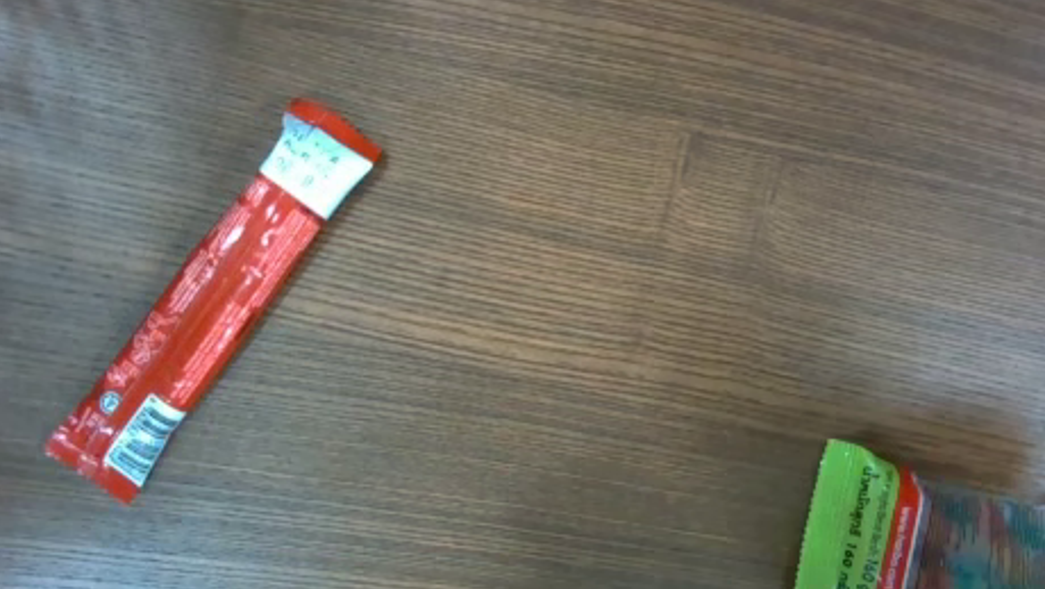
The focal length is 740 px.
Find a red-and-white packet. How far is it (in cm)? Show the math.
Location: (107, 442)
Opposite edges: (86, 475), (342, 119)
Span in pixels = sqrt((342 - 86)**2 + (475 - 119)**2) = 438 px
Physical span ~ 15.2 cm
Distance from the camera = focal length * physical span / span in pixels = 740 * 15.2 / 438 = 25.7 cm
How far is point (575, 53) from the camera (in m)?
0.263
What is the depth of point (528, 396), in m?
0.275
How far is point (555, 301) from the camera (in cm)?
27.2
